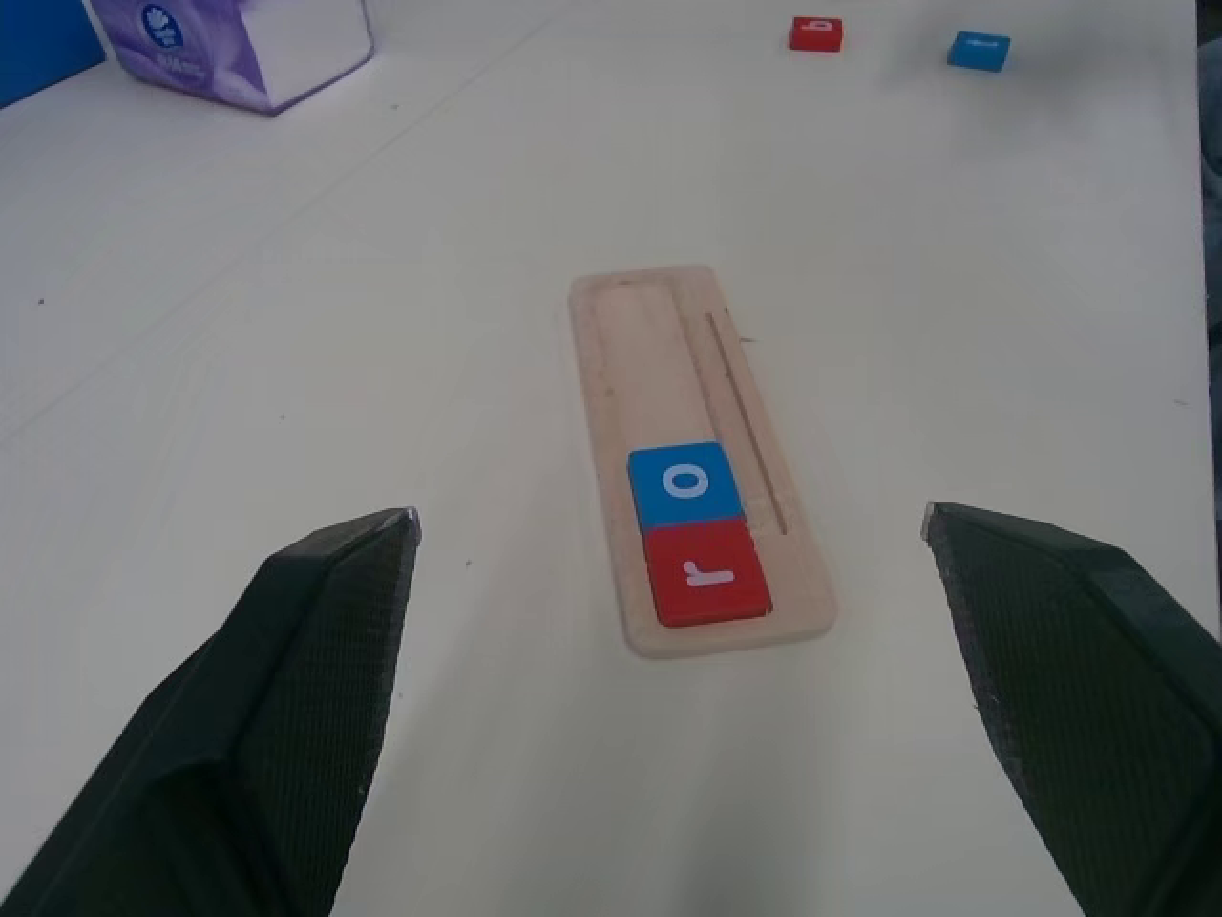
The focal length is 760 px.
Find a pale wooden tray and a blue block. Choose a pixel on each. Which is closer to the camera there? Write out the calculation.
Pale wooden tray: at (669, 381), depth ≈ 27.0 cm
Blue block: at (680, 482), depth ≈ 23.4 cm
Depths: 23.4 < 27.0
Closer to the camera: blue block
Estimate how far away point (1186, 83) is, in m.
0.428
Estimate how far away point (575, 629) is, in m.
0.208
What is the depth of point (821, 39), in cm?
45.0
